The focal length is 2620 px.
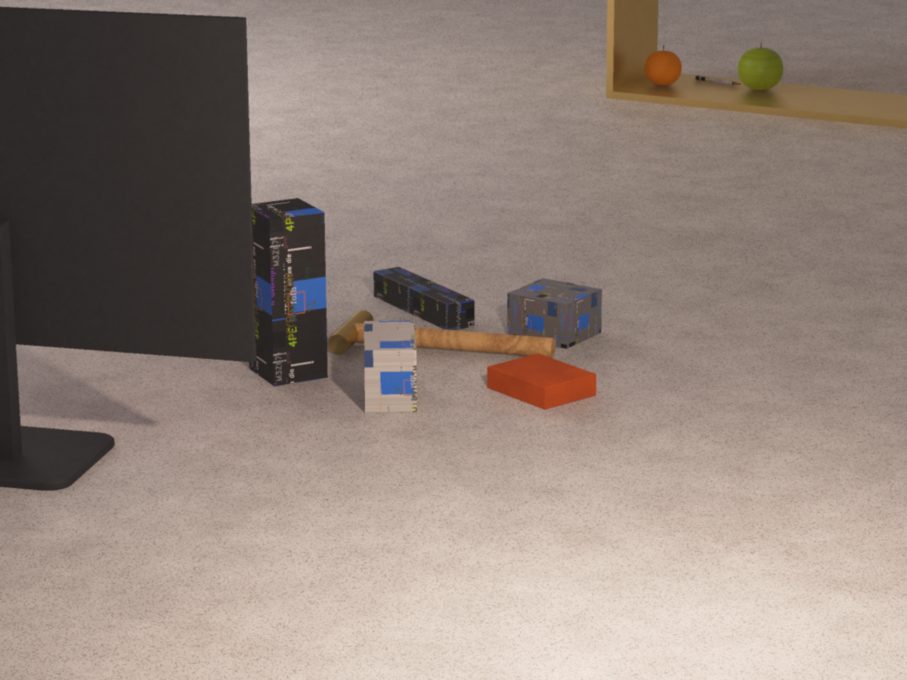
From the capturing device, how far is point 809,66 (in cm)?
500.3

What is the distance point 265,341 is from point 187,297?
0.370m

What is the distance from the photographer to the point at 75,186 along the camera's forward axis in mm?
2810

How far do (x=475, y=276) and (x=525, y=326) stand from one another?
30.3cm

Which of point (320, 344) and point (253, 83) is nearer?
point (320, 344)

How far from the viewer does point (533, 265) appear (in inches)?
144.98

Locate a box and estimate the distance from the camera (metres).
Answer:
[390,366], 3.062 metres

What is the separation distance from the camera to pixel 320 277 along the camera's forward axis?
3.164m

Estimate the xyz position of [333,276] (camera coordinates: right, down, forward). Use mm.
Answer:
(-167, -89, 3636)

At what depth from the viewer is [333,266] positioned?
3.683 metres

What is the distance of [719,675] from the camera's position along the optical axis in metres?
2.379

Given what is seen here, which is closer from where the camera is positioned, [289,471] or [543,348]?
[289,471]

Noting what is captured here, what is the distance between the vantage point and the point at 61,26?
9.055ft

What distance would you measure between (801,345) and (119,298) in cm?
94.2

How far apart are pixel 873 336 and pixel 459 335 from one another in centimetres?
53.5

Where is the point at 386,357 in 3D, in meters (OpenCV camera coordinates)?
(-0.078, 0.021, 3.059)

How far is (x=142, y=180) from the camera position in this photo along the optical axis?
9.151 feet

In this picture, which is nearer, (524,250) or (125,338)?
(125,338)
